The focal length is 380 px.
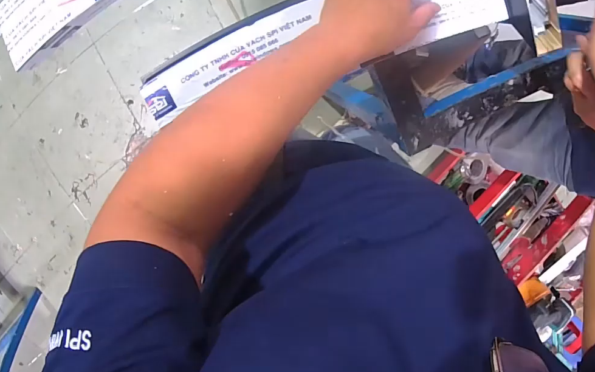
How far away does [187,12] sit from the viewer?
111.4 cm

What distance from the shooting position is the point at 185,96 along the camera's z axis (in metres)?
0.401

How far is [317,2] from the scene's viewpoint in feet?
1.266

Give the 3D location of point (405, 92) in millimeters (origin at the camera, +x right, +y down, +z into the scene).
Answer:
(145, -133, 499)

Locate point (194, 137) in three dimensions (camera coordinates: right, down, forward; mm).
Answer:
(-75, -35, 259)

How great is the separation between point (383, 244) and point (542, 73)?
490mm

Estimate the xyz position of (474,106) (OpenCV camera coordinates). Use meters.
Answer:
(0.261, -0.128, 0.516)

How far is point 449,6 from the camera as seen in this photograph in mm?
400

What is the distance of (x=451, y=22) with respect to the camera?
0.408 meters

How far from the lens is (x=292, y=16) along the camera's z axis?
38.7cm

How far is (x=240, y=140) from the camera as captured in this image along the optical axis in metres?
0.268

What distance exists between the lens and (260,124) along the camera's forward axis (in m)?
0.279

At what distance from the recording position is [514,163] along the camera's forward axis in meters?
0.813
